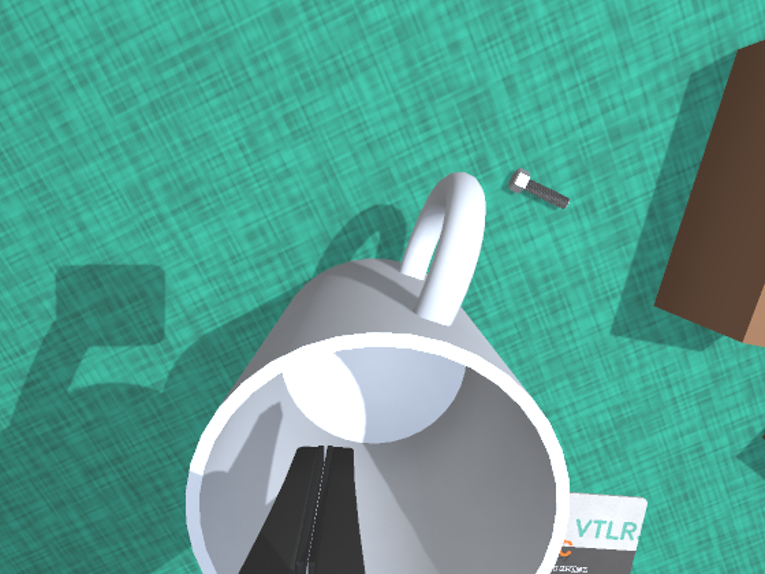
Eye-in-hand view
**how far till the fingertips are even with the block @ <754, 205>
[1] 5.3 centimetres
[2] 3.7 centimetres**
[1]

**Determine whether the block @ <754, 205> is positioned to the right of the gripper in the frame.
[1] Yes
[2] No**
[1]

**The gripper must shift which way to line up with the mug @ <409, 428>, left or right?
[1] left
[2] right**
[2]

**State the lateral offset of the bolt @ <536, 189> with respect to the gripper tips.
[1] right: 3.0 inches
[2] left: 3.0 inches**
[1]

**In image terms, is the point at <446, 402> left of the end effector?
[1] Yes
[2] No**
[2]

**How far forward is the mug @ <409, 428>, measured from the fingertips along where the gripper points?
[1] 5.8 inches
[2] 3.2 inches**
[2]

